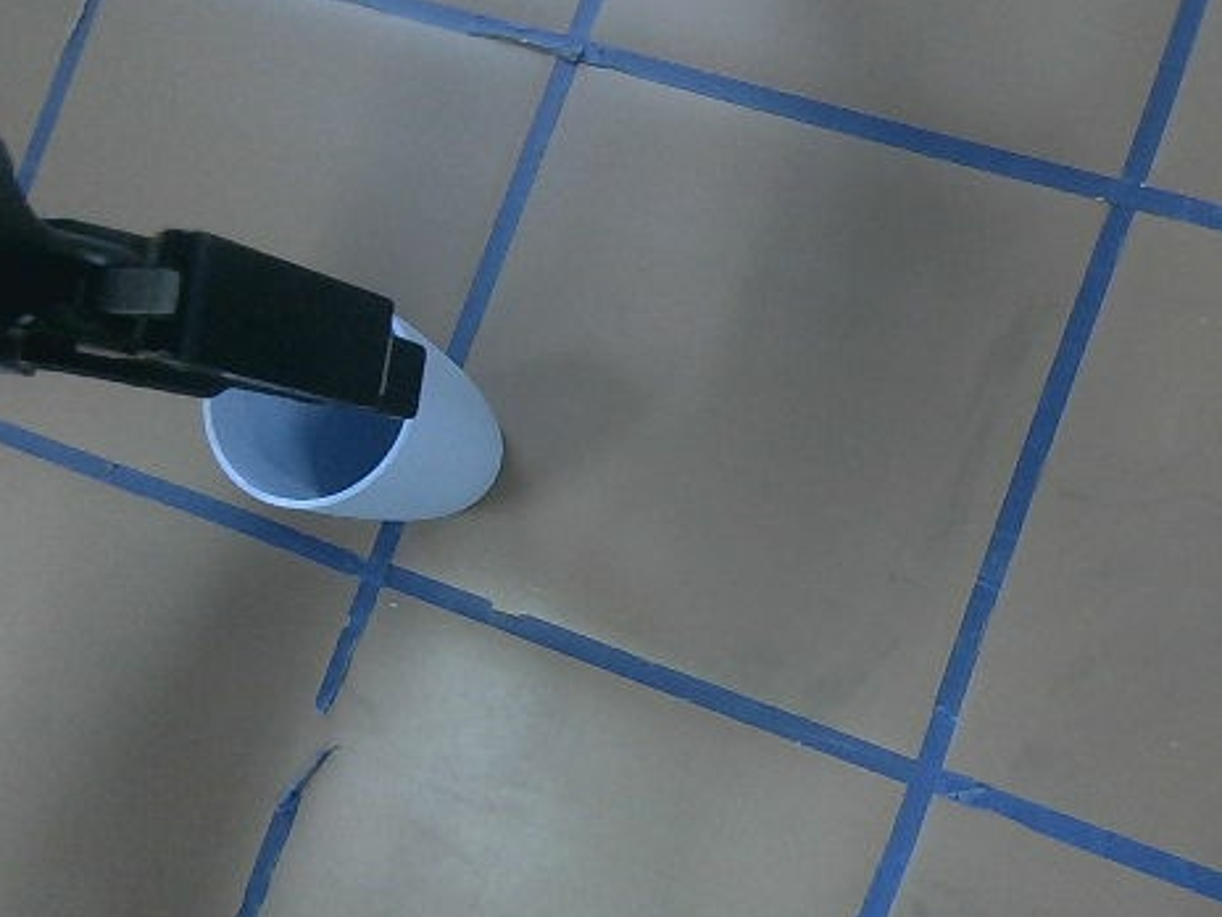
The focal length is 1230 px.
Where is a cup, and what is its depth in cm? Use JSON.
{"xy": [333, 459], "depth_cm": 48.9}
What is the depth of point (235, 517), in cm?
53.7
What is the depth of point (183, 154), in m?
0.56
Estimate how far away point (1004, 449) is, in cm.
47.7
